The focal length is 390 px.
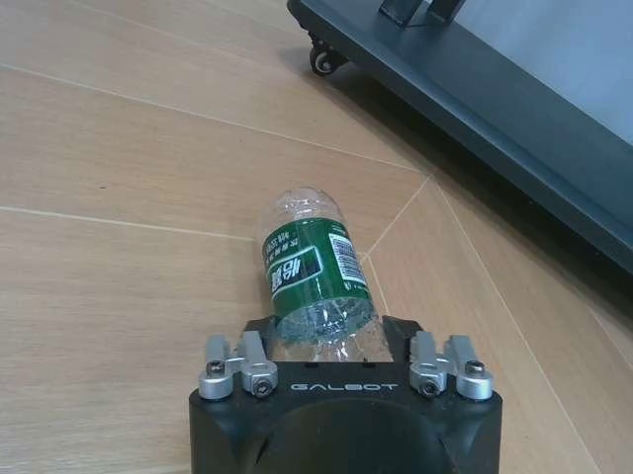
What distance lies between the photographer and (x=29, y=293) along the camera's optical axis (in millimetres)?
185

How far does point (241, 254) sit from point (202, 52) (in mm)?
274

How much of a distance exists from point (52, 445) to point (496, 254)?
377 millimetres

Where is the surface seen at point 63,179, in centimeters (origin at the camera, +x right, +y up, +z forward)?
(-15.2, 3.8, 23.6)

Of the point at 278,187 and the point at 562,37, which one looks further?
the point at 562,37

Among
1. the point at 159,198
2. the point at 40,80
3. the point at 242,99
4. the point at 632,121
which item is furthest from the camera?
the point at 632,121

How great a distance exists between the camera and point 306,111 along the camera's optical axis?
16.62 inches

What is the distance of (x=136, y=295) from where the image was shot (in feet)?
0.682

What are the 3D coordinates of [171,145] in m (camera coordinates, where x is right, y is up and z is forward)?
(-0.108, 0.073, 0.299)

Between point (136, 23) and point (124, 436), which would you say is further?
point (136, 23)

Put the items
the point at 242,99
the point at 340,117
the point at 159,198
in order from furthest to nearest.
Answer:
the point at 340,117, the point at 242,99, the point at 159,198

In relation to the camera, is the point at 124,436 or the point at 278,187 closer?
the point at 124,436

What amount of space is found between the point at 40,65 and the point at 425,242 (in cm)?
34.7

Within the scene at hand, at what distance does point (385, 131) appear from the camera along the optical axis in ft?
1.520

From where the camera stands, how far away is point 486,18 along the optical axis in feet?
2.141

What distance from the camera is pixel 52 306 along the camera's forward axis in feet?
0.610

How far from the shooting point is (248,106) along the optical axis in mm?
383

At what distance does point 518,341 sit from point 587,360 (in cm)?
7.9

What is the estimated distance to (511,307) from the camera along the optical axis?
1.119 ft

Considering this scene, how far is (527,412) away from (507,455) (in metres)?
0.044

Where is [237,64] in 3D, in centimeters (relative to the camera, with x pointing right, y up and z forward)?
(-8.2, 19.7, 43.1)

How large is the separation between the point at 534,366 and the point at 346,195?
8.20 inches

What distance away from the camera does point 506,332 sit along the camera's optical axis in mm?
316
